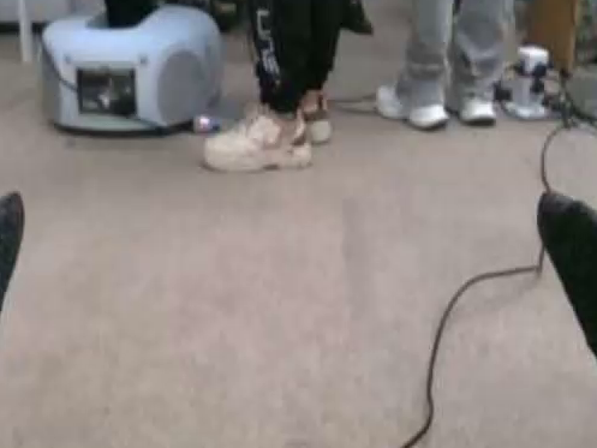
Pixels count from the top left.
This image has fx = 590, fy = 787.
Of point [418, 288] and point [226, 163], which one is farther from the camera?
It would be point [226, 163].
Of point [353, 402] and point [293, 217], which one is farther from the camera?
It would be point [293, 217].
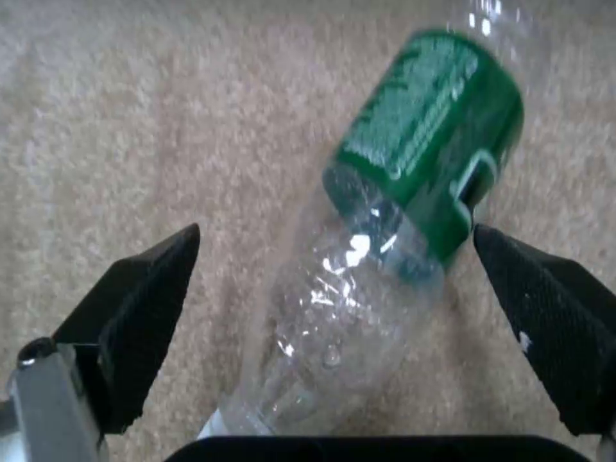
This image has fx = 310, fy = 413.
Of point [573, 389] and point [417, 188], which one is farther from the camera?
It would be point [417, 188].
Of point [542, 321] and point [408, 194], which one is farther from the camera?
It would be point [408, 194].
